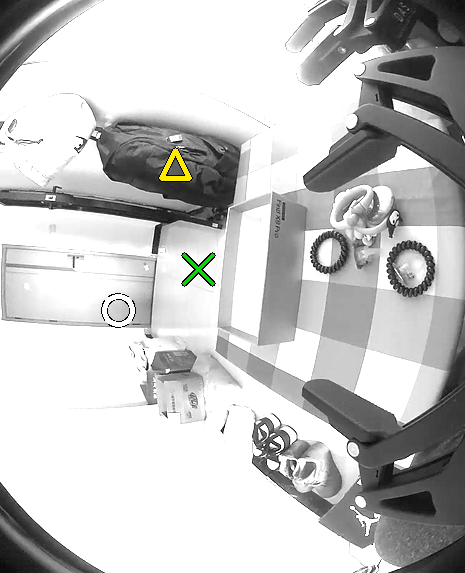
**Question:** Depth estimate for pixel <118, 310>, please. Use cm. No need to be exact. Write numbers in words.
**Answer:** Two hundred twenty-one centimetres

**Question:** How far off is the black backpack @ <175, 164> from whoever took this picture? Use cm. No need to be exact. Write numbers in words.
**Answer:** Forty-seven centimetres

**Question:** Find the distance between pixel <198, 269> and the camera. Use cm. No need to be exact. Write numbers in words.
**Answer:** One hundred forty-eight centimetres

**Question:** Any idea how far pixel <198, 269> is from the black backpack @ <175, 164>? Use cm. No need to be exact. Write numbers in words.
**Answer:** One hundred three centimetres

